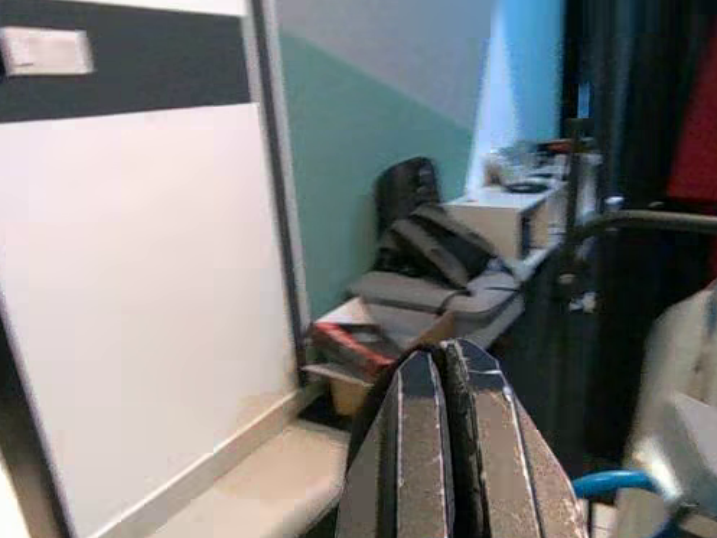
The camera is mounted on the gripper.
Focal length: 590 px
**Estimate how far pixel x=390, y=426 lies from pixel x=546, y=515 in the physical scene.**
The distance is about 2.3 cm.

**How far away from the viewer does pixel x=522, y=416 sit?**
It's about 8.1 cm away.

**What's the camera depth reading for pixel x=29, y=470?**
112.5 cm.

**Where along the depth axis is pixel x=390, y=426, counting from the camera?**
8.0 cm.

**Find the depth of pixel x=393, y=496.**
It's 6.9 cm away.

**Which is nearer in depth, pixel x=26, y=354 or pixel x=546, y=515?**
Pixel x=546, y=515 is nearer.

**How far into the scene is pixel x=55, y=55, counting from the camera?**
The camera is 104.5 cm from pixel x=55, y=55.

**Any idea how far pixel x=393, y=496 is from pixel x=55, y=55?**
117.2 cm or so.

